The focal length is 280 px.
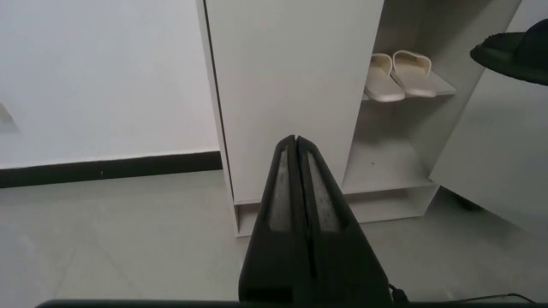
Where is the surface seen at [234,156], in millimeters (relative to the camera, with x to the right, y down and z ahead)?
(-65, -2, 467)

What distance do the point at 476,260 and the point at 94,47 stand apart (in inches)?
36.96

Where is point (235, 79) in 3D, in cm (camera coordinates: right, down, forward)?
(-5.1, -10.5, 38.0)

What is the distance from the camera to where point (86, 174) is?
0.756m

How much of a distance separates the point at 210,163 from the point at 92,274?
369 mm

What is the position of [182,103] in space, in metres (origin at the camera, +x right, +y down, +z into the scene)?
(-0.216, -0.129, 0.673)

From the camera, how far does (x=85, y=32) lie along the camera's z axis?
0.546 metres

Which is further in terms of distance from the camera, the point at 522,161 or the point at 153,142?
the point at 153,142

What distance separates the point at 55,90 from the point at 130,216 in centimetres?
33.1

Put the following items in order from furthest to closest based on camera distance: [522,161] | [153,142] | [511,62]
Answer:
1. [153,142]
2. [522,161]
3. [511,62]

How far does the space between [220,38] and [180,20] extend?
275 mm

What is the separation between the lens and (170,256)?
2.058ft

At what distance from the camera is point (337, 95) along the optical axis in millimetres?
427

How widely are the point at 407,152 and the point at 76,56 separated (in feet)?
2.504

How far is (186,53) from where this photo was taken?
23.52 inches

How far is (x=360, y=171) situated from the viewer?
63.9cm

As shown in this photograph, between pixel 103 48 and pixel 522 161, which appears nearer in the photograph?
pixel 522 161

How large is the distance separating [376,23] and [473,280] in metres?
0.574

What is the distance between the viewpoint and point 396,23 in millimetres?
623

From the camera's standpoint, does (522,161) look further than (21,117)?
No

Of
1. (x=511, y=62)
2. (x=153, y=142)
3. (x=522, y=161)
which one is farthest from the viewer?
(x=153, y=142)

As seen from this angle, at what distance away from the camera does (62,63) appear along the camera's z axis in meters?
0.578

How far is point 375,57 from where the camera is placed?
552 millimetres
